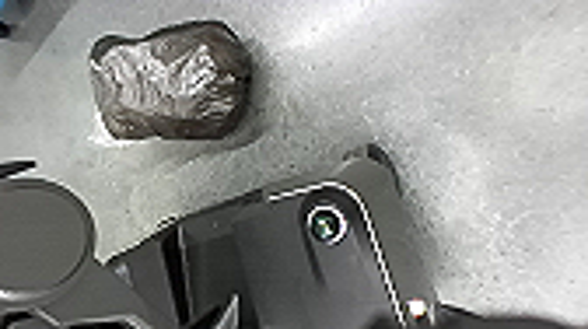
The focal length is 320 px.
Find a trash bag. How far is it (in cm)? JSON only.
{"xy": [173, 75], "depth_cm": 64.7}
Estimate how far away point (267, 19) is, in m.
0.731
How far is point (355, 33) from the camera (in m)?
0.646
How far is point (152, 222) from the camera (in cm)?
103.2
